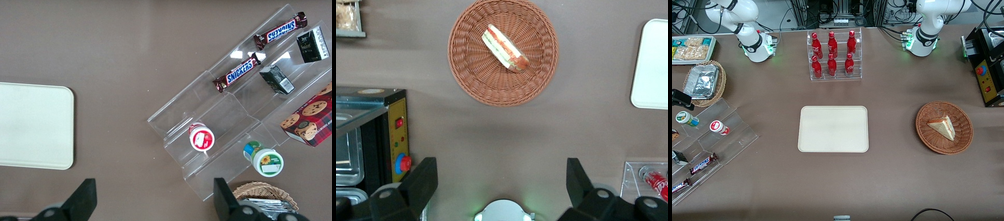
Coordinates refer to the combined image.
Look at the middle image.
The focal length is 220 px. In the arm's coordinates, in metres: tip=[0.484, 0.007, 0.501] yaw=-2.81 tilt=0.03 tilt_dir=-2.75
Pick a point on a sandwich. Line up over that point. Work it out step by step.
Sandwich: pixel (505, 49)
Going straight down, the gripper lands at: (510, 81)
Offset right in the image ≈ -0.008 m
Offset up in the image ≈ 0.088 m
Image right, in the arm's axes = (cos(yaw), sin(yaw)) = (cos(-2.81), sin(-2.81)) = (-0.946, -0.326)
Image up, in the arm's axes = (-sin(yaw), cos(yaw)) = (0.326, -0.946)
Move = offset right × image right + offset up × image up = -0.008 × (-0.946, -0.326) + 0.088 × (0.326, -0.946) = (0.036, -0.081) m
New position = tip + move = (0.484, 0.007) + (0.036, -0.081) = (0.520, -0.074) m
Length of the move = √(0.036² + (-0.081)²) = 0.089 m
Lined up before the move (within 0.02 m)? 0.089 ≥ 0.02, so no
